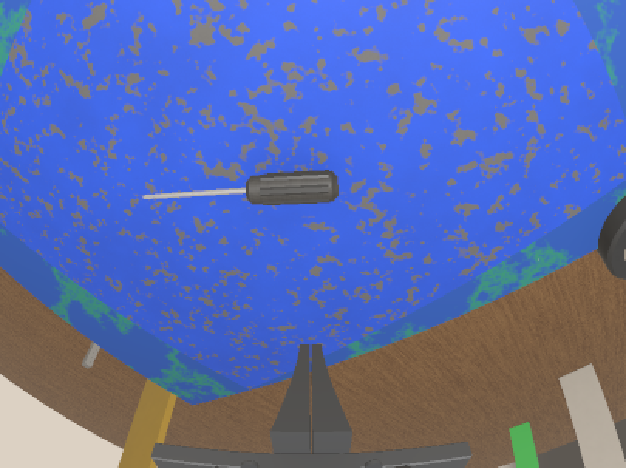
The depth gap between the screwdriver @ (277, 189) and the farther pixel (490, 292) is 7cm.
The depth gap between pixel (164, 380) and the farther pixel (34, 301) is 155cm.
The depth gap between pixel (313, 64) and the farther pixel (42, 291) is 15cm.
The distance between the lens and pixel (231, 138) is 23cm.
